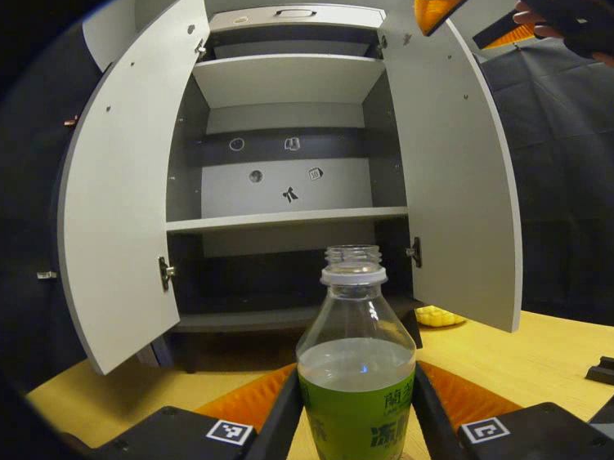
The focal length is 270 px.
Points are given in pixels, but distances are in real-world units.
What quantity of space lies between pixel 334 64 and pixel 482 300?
2.245 feet

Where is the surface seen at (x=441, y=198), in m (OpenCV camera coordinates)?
(0.209, -0.060, 0.370)

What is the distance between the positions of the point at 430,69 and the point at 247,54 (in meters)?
0.618

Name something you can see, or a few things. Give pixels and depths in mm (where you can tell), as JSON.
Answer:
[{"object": "table", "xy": [537, 352], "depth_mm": 301}, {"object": "grey cabinet", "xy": [280, 218], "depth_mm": 455}, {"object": "clear uncapped bottle", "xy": [357, 386]}]

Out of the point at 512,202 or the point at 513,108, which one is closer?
the point at 512,202

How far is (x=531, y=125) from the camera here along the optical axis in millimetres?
831

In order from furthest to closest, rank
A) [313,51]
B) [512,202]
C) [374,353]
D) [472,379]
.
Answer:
[313,51]
[472,379]
[512,202]
[374,353]

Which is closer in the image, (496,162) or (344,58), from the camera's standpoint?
(496,162)

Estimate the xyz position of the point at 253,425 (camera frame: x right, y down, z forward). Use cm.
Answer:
(-2.6, 8.6, 7.5)

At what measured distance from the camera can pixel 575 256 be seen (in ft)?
2.246

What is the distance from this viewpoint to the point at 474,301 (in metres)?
0.294

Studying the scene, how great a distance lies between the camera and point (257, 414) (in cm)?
8.3

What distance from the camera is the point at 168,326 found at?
383mm

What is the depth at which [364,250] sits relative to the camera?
12.0 cm

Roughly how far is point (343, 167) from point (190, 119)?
475 mm

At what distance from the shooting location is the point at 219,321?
466 millimetres

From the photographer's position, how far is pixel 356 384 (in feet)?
0.297

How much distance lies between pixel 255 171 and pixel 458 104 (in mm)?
582
